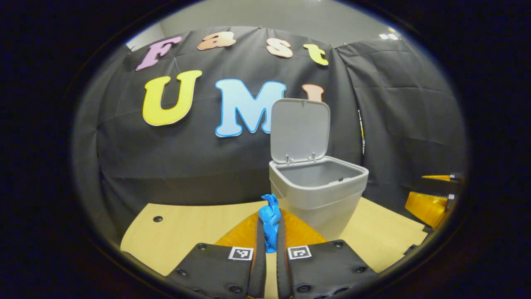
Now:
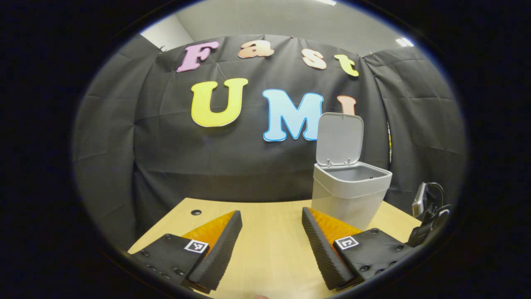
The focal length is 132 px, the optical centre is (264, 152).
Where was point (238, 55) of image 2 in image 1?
[197, 47]
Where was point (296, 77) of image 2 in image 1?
[256, 66]
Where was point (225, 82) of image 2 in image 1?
[178, 76]
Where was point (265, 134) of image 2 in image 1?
[217, 129]
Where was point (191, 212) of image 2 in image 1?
[154, 219]
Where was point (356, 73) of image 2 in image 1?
[326, 62]
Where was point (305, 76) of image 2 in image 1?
[267, 64]
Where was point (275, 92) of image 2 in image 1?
[230, 82]
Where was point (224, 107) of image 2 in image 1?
[174, 103]
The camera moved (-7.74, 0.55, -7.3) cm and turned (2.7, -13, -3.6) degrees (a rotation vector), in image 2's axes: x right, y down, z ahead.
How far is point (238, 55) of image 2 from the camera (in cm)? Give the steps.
Match in image 1: (197, 47)
Lens distortion: too large to triangulate
Depth by eye ≈ 69.1 cm
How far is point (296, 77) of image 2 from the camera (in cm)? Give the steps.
Match in image 1: (256, 66)
Lens distortion: too large to triangulate
Depth by eye ≈ 73.7 cm
